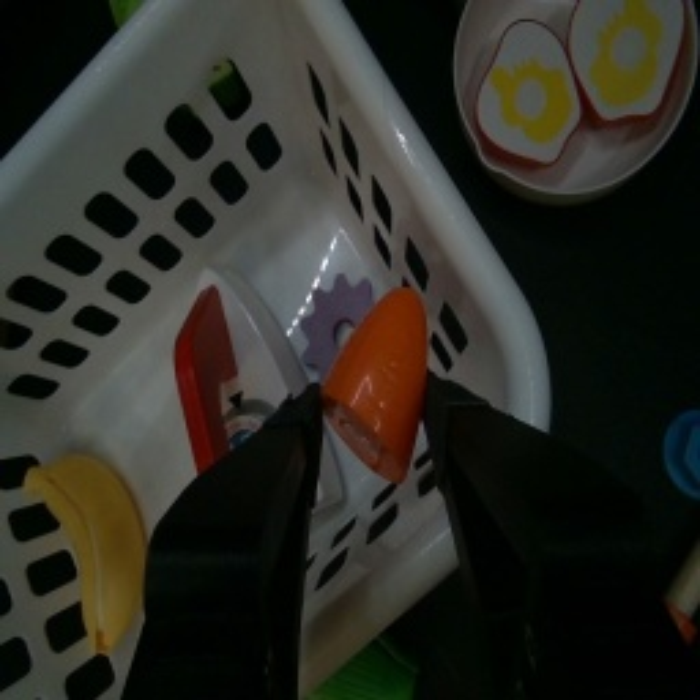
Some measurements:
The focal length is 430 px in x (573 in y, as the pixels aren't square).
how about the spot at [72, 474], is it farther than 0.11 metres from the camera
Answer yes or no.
Yes

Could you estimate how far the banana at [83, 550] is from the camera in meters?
0.248

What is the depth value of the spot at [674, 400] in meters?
0.225

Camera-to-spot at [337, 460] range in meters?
0.243

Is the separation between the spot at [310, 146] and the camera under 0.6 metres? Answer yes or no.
Yes

